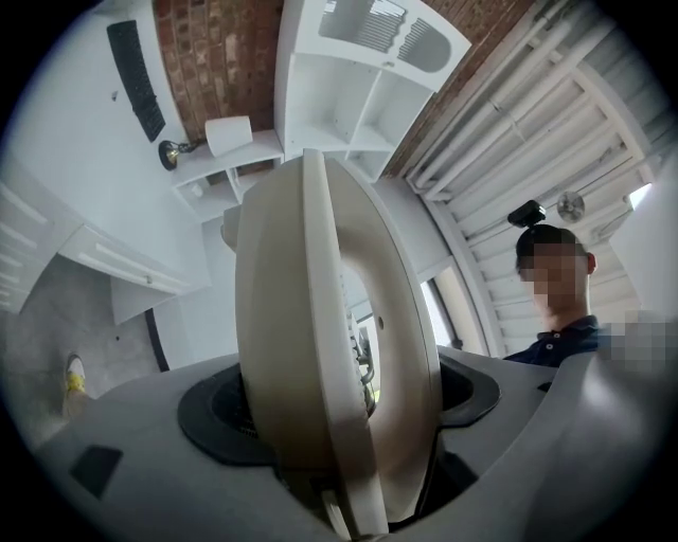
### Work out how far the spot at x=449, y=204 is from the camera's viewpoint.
1.58 meters.

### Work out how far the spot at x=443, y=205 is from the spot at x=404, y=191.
0.48 meters.

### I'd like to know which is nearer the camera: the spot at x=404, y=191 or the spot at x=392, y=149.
The spot at x=392, y=149.

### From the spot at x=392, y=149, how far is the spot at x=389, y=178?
0.87 meters.

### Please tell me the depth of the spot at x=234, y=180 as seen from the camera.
0.61 meters.

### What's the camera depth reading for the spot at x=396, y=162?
1.42 meters.

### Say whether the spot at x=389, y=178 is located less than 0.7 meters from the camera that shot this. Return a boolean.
False

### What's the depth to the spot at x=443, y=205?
1.58 meters.

